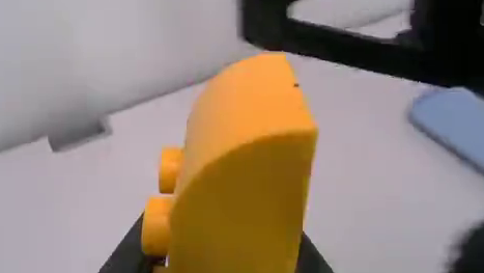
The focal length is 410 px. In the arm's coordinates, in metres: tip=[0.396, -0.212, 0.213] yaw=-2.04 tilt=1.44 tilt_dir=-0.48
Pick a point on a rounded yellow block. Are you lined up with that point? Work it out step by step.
Rounded yellow block: pixel (155, 229)
Where the gripper would land if lowered straight down: (214, 227)
Error right in the picture ~ -0.010 m
Error up in the picture ~ -0.020 m
Picture right, in the arm's axes = (cos(yaw), sin(yaw)) = (cos(-2.04), sin(-2.04)) = (-0.452, -0.892)
Picture up, in the arm's axes = (-sin(yaw), cos(yaw)) = (0.892, -0.452)
Move = error right * picture right + error up * picture up = -0.010 * (-0.452, -0.892) + (-0.020) * (0.892, -0.452) = (-0.013, 0.018) m
New position = tip + move = (0.396, -0.212) + (-0.013, 0.018) = (0.383, -0.194) m
Length of the move = sqrt((-0.013)**2 + 0.018**2) = 0.022 m
Lined up (within 0.02 m)? 0.022 >= 0.02, so no
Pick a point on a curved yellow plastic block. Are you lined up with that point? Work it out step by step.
Curved yellow plastic block: pixel (236, 216)
Where the gripper would land if lowered straight down: (214, 227)
Error right in the picture ~ 0.002 m
Error up in the picture ~ -0.022 m, after correcting for the viewing angle (in raw pixels, the point is above the landing spot)
Picture right, in the arm's axes = (cos(yaw), sin(yaw)) = (cos(-2.04), sin(-2.04)) = (-0.452, -0.892)
Picture up, in the arm's axes = (-sin(yaw), cos(yaw)) = (0.892, -0.452)
Move = error right * picture right + error up * picture up = 0.002 * (-0.452, -0.892) + (-0.022) * (0.892, -0.452) = (-0.021, 0.008) m
New position = tip + move = (0.396, -0.212) + (-0.021, 0.008) = (0.375, -0.204) m
Length of the move = sqrt((-0.021)**2 + 0.008**2) = 0.022 m
Lined up (within 0.02 m)? 0.022 >= 0.02, so no
